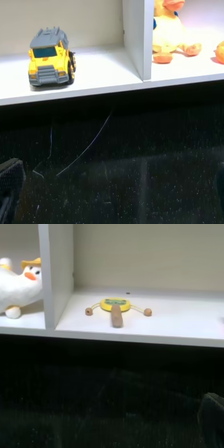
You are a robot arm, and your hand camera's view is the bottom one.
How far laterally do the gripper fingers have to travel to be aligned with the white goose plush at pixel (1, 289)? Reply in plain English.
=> For the white goose plush at pixel (1, 289): 0.131 m to the left.
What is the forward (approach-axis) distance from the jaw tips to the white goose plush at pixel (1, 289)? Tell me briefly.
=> 0.232 m.
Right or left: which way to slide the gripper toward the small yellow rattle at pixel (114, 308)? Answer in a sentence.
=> That's right.
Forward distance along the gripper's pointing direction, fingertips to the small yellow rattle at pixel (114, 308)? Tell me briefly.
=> 0.258 m ahead.
